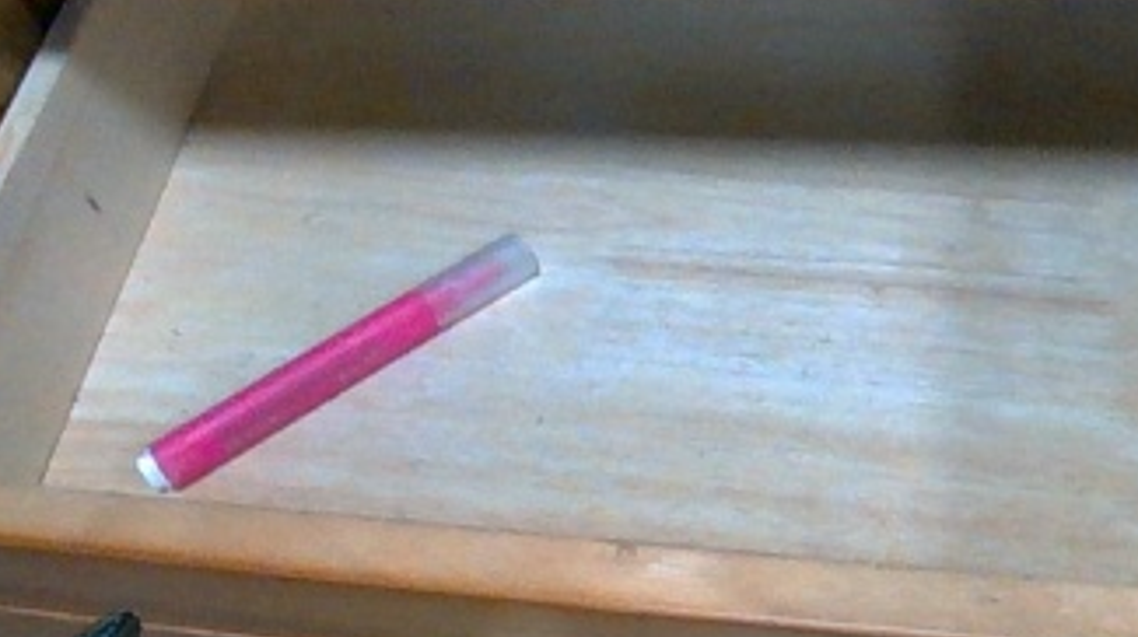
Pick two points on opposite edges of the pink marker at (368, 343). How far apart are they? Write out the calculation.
True span ~ 12.8 cm
Endpoints: (148, 477), (525, 249)
Span in the image = sqrt((525 - 148)**2 + (477 - 249)**2) = 441 px
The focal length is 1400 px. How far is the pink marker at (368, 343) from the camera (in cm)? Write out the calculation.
Distance from the camera = focal length * true span / span in the image = 1400 * 12.8 / 441 = 40.6 cm
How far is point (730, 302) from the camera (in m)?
0.407
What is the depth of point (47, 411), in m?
0.412
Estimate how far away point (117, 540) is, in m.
0.275
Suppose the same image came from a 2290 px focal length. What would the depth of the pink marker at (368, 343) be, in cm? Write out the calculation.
Distance from the camera = focal length * true span / span in the image = 2290 * 12.8 / 441 = 66.5 cm
